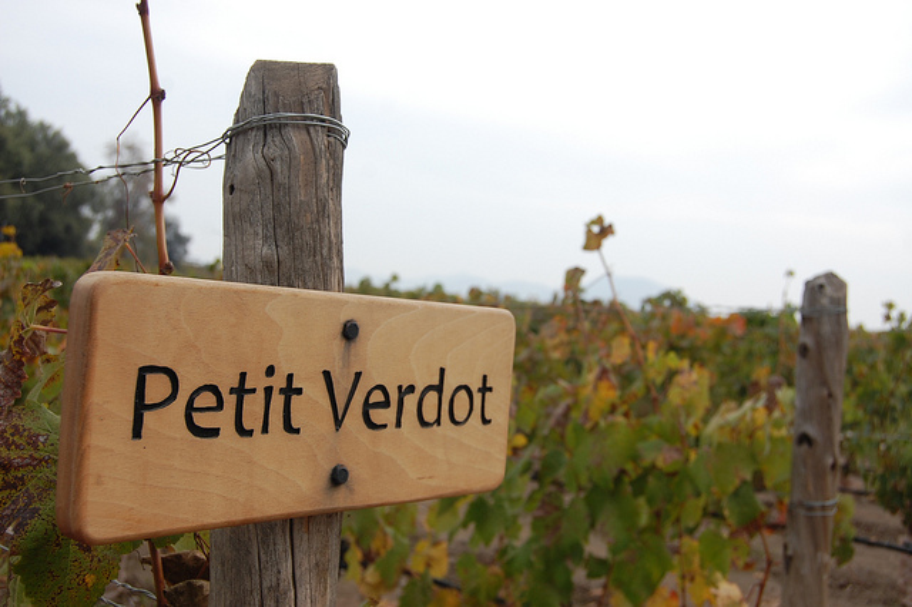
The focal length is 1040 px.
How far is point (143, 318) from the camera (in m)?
0.710
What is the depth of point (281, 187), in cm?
84.5
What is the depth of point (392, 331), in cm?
84.0
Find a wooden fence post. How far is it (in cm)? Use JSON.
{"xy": [297, 258], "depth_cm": 85.0}
